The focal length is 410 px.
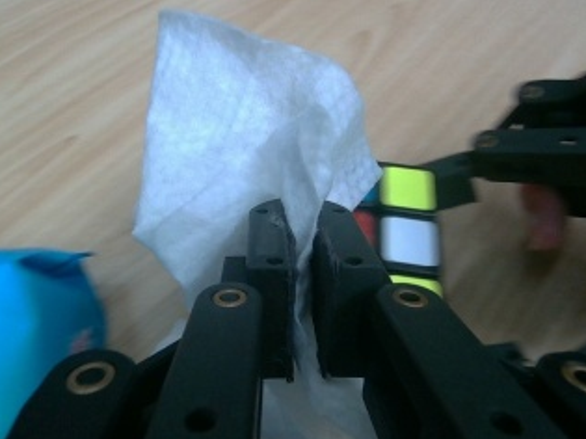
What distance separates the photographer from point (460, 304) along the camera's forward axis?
0.17m

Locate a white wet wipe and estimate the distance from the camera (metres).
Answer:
(244, 138), 0.096 metres

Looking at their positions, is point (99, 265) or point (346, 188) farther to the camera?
point (99, 265)

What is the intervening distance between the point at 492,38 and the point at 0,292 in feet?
0.92

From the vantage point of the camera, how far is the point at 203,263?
0.10 m

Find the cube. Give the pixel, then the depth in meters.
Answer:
[406,226], 0.123 meters

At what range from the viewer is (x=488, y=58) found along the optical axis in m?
0.24

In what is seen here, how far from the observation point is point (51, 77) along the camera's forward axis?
0.686 ft

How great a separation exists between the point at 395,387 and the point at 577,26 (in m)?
0.29

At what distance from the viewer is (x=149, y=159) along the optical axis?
0.324 feet

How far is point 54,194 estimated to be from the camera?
17.8cm

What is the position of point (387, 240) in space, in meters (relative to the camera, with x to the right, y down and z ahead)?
(0.027, 0.006, 0.120)

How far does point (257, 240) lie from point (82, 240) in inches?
4.73

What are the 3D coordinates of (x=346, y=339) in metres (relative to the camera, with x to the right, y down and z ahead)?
(0.010, 0.023, 0.077)

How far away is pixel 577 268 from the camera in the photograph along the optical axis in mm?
187

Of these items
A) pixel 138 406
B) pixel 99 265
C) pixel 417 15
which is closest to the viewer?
pixel 138 406

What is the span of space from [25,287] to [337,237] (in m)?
0.08

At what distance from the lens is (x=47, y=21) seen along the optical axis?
8.98 inches

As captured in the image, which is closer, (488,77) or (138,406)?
(138,406)
